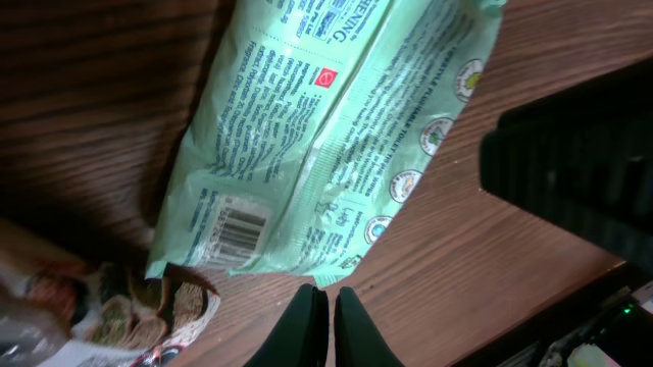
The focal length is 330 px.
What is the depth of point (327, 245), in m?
0.113
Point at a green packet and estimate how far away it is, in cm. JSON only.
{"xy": [343, 77], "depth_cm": 8.9}
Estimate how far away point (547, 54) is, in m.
0.151
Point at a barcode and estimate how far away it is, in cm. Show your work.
Pixel: (239, 225)
Opposite edges: (212, 233), (255, 247)
Apparent size = √((255 - 212)² + (247 - 233)²) = 45 px
Actual size ≈ 1.4 cm
Depth = focal length × actual size / apparent size = 330 × 1.4 / 45 = 10.3 cm
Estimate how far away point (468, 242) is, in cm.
20.9
